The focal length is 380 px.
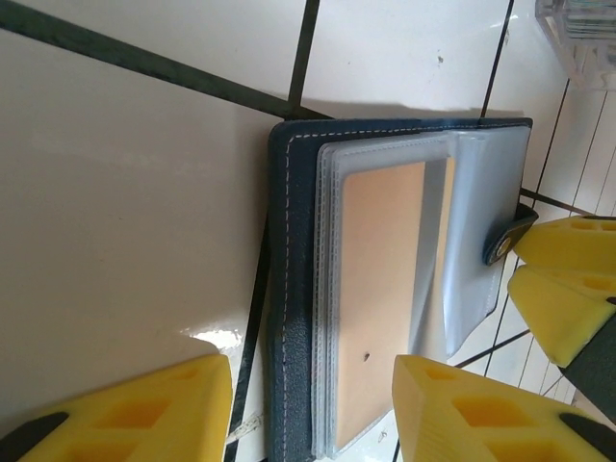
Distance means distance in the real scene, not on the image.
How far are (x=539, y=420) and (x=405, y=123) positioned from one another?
0.08 meters

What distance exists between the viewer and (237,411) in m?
0.10

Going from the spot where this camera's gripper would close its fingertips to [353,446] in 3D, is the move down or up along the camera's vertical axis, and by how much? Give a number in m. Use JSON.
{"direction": "down", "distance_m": 0.049}

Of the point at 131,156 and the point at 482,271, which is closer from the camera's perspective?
the point at 131,156

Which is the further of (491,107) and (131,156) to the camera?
(491,107)

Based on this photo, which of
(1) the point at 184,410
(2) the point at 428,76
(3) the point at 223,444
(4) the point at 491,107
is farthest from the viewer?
(4) the point at 491,107

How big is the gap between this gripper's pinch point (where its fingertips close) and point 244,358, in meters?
0.02

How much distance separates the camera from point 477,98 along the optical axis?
0.486 ft

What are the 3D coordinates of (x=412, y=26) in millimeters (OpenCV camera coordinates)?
(31, -60, 110)

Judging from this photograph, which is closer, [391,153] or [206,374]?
[206,374]

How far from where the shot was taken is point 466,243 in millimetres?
153

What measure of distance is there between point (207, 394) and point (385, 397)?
0.08 m

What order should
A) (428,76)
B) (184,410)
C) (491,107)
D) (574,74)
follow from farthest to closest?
1. (574,74)
2. (491,107)
3. (428,76)
4. (184,410)

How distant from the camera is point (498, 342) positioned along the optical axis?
0.816ft

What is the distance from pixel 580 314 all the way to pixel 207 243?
0.14m

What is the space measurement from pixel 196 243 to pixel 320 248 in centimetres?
2.9

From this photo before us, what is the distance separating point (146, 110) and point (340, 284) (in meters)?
0.06

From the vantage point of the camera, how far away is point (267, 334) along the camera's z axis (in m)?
0.10

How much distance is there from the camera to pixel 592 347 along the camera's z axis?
138mm

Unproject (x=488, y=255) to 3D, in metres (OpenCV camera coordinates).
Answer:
(0.082, 0.010, 0.171)

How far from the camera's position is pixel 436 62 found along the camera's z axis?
0.404 ft

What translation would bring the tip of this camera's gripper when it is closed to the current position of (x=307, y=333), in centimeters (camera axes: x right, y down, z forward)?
(-0.1, -0.9, 0.4)

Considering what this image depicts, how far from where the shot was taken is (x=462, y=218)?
145 millimetres

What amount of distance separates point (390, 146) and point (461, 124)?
5.2cm

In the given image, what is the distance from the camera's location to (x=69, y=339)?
6.7 cm

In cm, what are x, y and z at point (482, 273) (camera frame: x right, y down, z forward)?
(8.2, 1.9, 17.6)

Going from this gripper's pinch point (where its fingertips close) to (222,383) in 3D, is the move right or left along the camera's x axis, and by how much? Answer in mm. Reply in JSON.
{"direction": "left", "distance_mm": 21}
